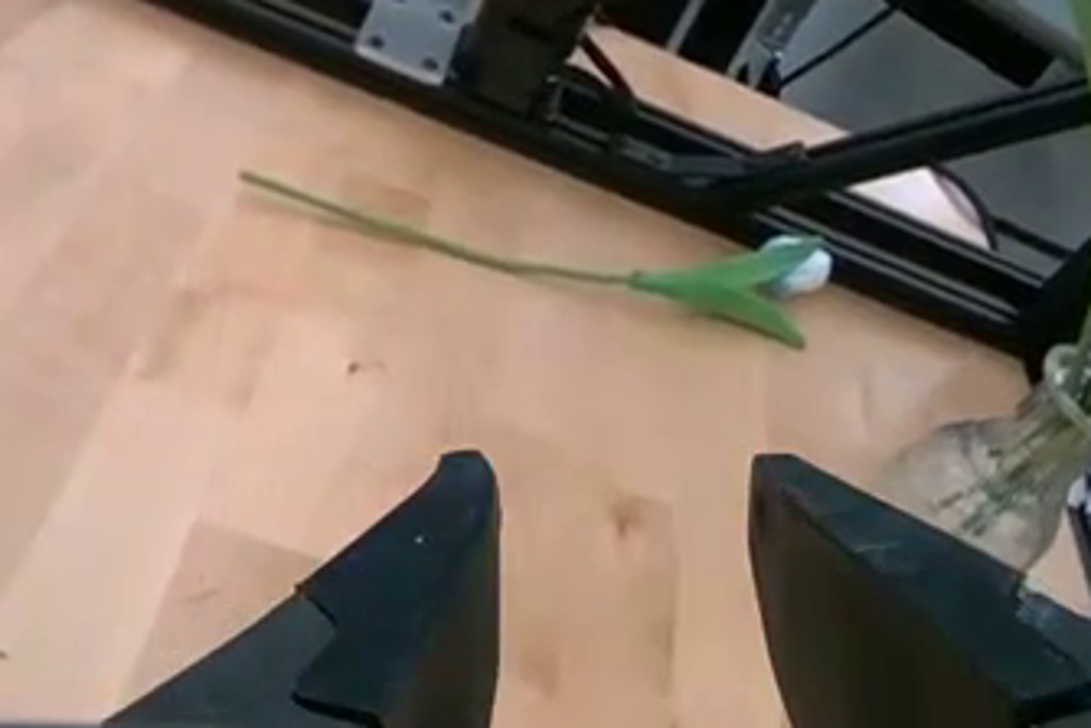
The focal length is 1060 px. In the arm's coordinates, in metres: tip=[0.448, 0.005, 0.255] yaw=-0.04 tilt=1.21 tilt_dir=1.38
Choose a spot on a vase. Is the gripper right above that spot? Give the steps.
Vase: pixel (981, 478)
Going straight down, the gripper lands: below the picture
Error right in the picture ≈ 0.261 m
Error up in the picture ≈ 0.220 m
Picture right, in the arm's axes = (cos(yaw), sin(yaw)) = (cos(-0.04), sin(-0.04)) = (0.999, -0.040)
Picture up, in the arm's axes = (-sin(yaw), cos(yaw)) = (0.040, 0.999)
Move = error right × picture right + error up × picture up = 0.261 × (0.999, -0.040) + 0.220 × (0.040, 0.999) = (0.270, 0.209) m
New position = tip + move = (0.448, 0.005) + (0.270, 0.209) = (0.718, 0.214) m
Distance to move = √(0.270² + 0.209²) = 0.341 m
Lined up (within 0.02 m)? 0.341 ≥ 0.02, so no
